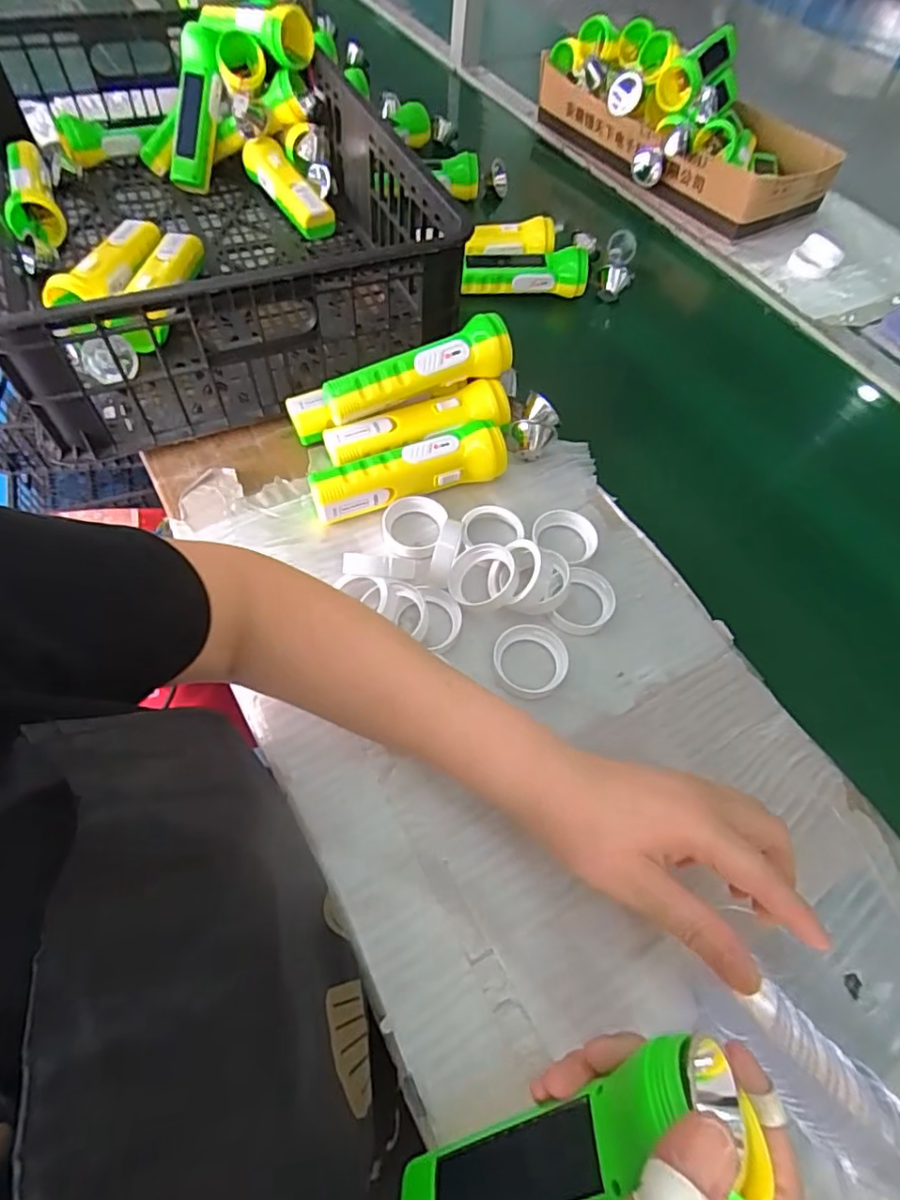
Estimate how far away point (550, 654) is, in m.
0.419
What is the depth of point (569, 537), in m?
0.479
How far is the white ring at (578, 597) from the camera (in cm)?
45.5
